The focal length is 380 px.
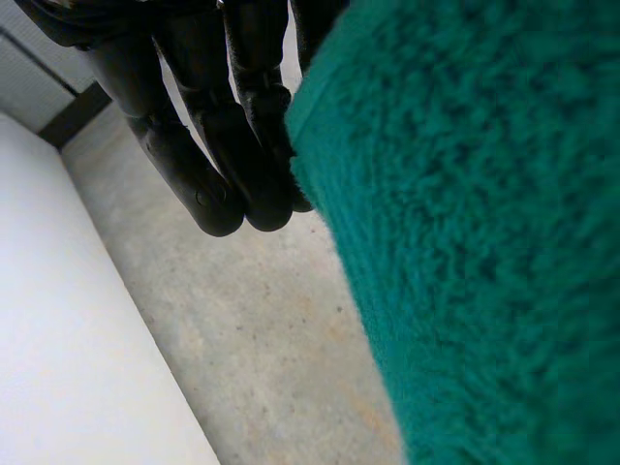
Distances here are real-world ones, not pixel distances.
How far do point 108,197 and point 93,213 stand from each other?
0.187 ft

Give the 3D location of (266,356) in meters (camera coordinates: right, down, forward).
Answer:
(-0.074, 0.202, 0.639)

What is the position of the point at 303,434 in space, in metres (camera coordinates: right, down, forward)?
(-0.011, 0.295, 0.562)

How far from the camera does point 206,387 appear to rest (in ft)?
2.146

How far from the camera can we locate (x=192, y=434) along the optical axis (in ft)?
2.013

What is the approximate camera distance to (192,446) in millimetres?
591

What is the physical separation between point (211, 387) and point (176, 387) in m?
0.080

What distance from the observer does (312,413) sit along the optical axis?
0.570 metres

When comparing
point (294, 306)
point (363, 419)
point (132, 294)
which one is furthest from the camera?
point (132, 294)

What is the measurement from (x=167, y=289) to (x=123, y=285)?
12.4 cm

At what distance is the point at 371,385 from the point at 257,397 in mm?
191

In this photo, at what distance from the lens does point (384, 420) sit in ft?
1.724

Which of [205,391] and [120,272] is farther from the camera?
[120,272]

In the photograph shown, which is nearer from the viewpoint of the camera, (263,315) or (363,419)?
(363,419)

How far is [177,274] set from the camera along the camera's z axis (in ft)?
2.618

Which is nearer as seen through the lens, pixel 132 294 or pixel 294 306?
pixel 294 306

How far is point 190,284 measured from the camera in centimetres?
77.2

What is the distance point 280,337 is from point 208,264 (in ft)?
0.766

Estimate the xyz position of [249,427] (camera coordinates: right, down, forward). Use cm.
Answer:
(-9.7, 30.3, 59.6)

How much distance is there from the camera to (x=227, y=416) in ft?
2.027

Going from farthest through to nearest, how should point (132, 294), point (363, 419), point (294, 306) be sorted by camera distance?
point (132, 294) → point (294, 306) → point (363, 419)

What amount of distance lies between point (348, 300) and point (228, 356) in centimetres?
23.6

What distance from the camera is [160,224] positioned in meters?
0.888
